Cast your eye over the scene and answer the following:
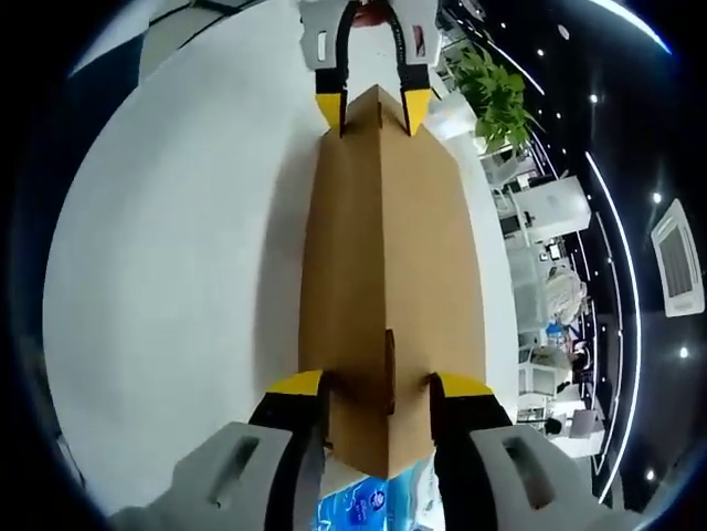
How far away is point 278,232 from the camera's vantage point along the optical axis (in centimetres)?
18.1

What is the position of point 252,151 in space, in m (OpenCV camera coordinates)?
(-0.103, -0.108, 0.171)

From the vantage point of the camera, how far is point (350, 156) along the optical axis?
0.537 feet

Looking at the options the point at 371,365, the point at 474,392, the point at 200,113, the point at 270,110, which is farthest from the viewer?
the point at 270,110

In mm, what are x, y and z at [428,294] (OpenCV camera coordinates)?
(36, 14, 137)

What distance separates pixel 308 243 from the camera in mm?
186

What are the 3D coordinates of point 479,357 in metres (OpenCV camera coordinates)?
(0.100, 0.077, 0.182)

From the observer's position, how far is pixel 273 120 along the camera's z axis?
0.19 m

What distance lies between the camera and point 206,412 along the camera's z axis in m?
0.10

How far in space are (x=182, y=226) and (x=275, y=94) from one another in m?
0.19

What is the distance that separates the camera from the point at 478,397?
0.08m

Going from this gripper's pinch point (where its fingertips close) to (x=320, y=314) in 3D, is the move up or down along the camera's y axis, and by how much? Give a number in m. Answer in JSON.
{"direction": "up", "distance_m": 0.029}

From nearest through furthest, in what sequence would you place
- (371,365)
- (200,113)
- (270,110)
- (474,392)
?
(474,392) → (371,365) → (200,113) → (270,110)

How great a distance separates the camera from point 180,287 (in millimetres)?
113

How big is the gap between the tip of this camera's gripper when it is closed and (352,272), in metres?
0.06

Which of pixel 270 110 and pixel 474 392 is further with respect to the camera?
pixel 270 110

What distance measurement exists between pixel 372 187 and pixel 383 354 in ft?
0.31

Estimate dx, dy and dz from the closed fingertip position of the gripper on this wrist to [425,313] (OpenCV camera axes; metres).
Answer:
(0.022, -0.031, 0.003)

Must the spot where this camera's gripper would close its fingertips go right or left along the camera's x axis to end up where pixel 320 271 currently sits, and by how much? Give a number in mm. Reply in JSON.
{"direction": "left", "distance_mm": 42}

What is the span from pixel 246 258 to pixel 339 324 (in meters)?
0.09

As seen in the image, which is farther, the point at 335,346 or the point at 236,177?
the point at 236,177

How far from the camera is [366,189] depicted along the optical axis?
140mm

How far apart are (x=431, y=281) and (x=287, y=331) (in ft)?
0.37

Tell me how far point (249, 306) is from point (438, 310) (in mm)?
129

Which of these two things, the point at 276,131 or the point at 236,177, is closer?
the point at 236,177

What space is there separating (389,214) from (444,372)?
0.335 ft

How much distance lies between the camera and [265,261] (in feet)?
0.55
